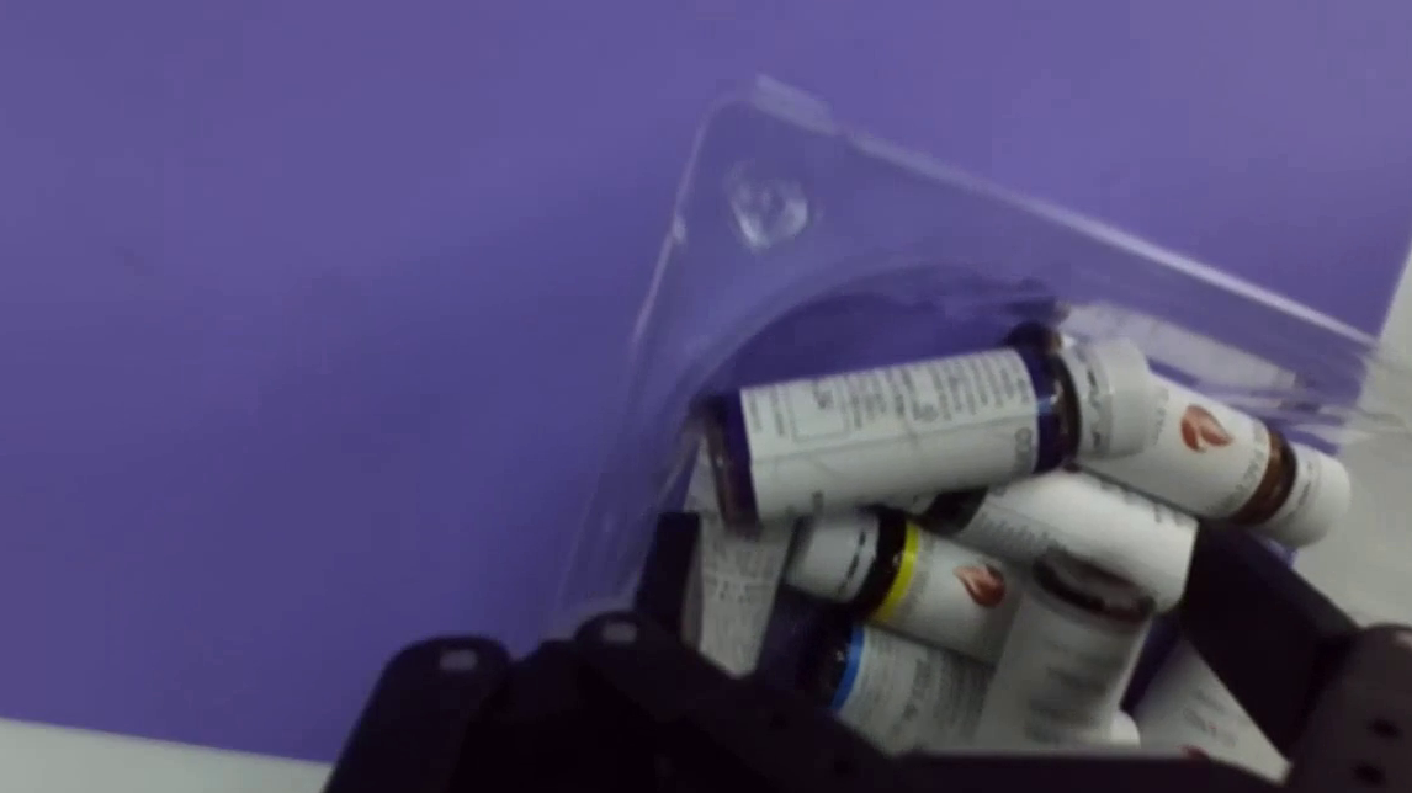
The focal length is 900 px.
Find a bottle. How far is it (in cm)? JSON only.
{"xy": [832, 441], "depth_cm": 15.5}
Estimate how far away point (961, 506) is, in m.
0.184
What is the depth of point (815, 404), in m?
0.156
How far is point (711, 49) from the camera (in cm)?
17.6
